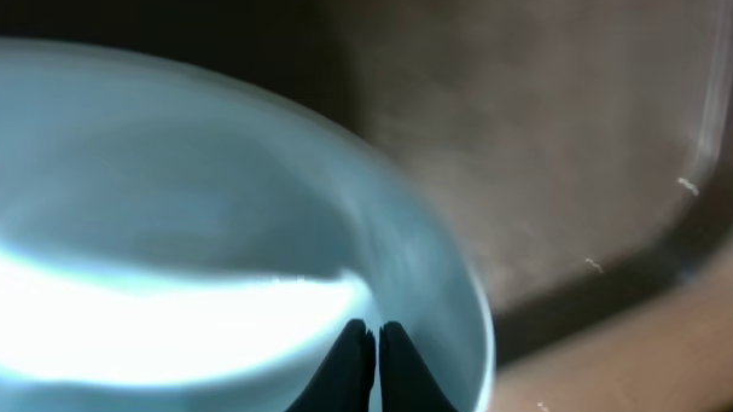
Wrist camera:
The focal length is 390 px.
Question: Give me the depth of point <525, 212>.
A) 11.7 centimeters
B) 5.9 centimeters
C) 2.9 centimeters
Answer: A)

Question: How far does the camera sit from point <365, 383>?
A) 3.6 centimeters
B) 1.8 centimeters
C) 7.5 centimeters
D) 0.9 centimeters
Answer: C)

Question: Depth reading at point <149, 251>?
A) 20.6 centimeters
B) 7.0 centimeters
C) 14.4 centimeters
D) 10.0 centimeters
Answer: D)

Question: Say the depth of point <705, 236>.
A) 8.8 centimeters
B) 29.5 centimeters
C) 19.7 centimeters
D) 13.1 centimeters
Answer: D)

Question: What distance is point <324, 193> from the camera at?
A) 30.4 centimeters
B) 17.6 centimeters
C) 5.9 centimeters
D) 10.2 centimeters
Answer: D)

